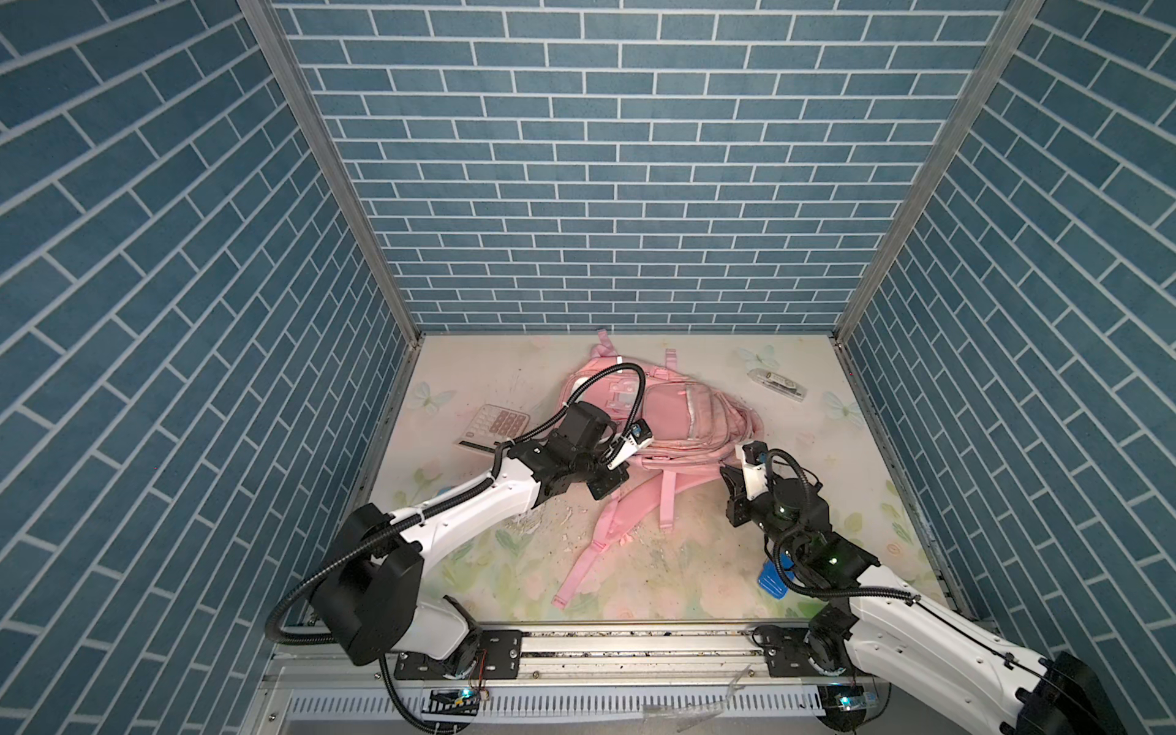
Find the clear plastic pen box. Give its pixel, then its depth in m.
(783, 385), 1.114 m
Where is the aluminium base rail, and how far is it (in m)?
(551, 661), 0.751 m
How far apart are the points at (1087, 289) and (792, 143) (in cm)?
52.2
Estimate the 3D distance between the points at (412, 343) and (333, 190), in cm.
45.4
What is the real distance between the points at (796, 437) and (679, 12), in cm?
84.8
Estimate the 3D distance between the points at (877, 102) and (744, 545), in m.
0.86
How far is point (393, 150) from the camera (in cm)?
89.0
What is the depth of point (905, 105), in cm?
83.5
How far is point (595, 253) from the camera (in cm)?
106.9
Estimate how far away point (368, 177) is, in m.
0.93
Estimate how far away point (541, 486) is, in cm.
59.6
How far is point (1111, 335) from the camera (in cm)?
59.8
